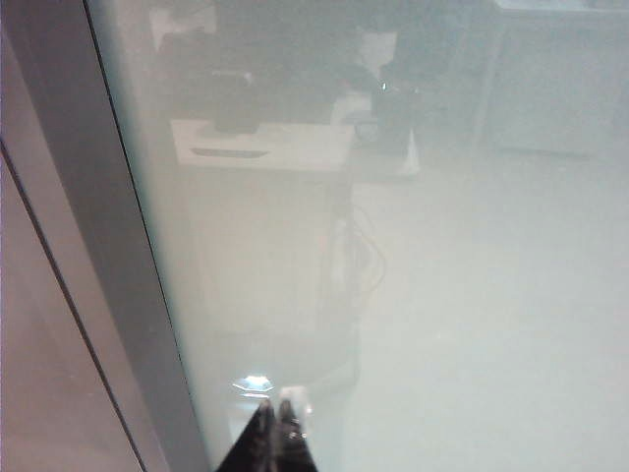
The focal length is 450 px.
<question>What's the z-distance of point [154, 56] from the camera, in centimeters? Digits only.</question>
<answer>26.1</answer>
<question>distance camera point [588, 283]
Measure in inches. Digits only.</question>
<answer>11.8</answer>
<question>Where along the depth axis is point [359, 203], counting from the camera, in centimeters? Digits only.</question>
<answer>29.4</answer>
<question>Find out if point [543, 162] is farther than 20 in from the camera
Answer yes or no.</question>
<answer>no</answer>
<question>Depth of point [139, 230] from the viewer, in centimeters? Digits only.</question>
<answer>32.6</answer>
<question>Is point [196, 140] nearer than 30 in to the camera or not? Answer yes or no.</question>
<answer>yes</answer>
